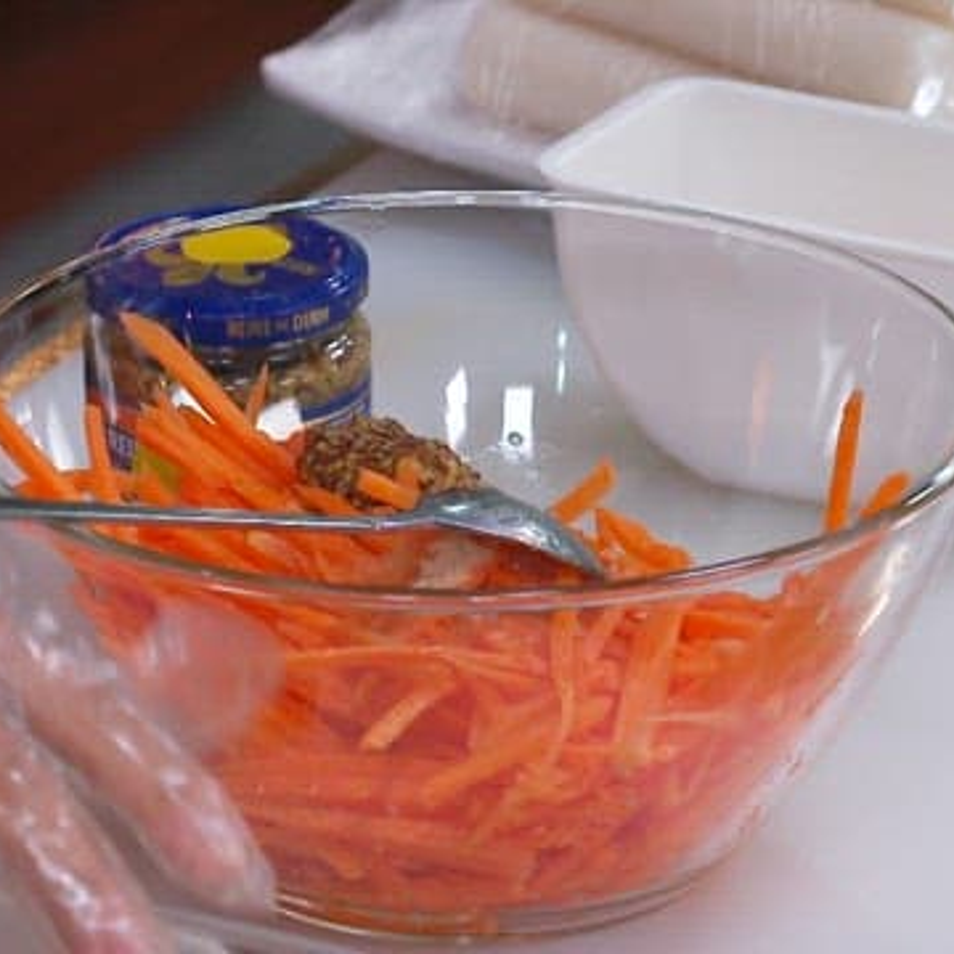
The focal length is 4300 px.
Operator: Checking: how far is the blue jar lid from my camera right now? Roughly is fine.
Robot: About 41 in.
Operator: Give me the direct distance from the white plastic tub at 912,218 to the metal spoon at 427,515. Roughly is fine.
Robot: About 10 in.
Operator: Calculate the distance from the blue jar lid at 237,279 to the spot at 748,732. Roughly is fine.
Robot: About 8 in.
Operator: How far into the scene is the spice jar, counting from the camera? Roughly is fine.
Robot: About 41 in.
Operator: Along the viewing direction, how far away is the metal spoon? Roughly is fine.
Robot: About 37 in.
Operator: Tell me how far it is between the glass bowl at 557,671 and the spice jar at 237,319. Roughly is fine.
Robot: About 8 in.
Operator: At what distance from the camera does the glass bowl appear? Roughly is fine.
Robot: About 35 in.
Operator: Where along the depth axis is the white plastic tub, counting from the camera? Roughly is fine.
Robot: About 45 in.
